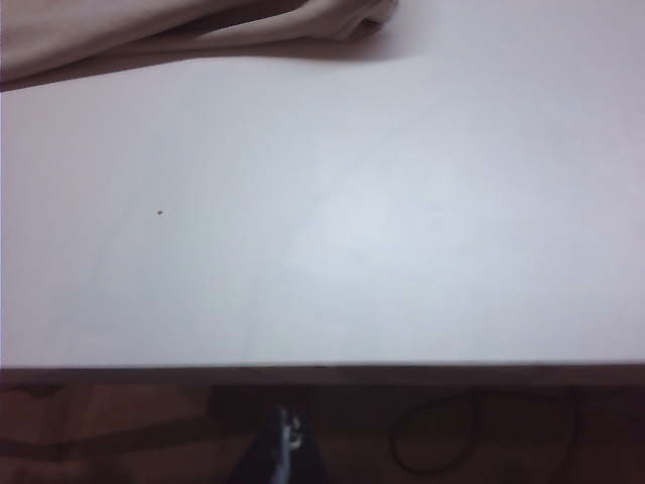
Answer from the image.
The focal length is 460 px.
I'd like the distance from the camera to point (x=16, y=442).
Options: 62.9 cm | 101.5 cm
101.5 cm
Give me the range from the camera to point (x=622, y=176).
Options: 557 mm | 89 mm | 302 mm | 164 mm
164 mm
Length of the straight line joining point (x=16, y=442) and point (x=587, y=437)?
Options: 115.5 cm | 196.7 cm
115.5 cm
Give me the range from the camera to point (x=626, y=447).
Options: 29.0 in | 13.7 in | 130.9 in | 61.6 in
29.0 in
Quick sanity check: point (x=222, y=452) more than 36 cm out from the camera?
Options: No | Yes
Yes
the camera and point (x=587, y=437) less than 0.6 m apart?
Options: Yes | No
No
